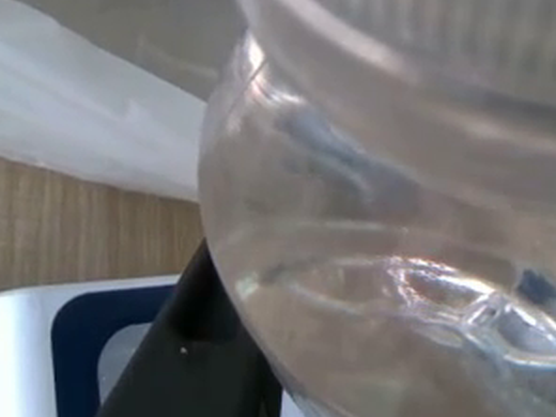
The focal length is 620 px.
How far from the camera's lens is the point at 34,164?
0.852 ft

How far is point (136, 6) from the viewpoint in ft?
1.050

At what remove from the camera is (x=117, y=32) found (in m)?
0.311

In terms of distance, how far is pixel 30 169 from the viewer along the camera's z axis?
0.263 meters

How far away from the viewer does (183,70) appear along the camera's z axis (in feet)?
1.061
